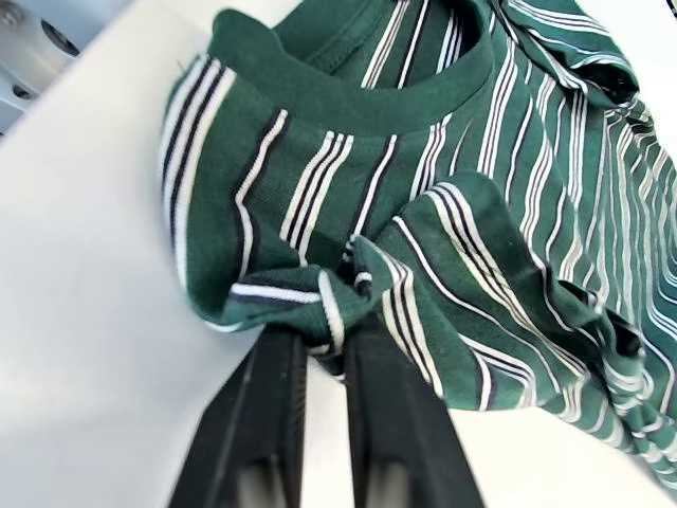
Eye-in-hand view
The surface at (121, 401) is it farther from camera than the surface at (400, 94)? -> nope
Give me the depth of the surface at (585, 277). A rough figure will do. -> 22 centimeters
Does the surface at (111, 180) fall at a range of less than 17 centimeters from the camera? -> yep
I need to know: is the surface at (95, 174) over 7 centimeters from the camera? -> yep
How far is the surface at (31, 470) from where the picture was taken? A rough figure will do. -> 8 centimeters
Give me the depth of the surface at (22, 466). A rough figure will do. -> 8 centimeters
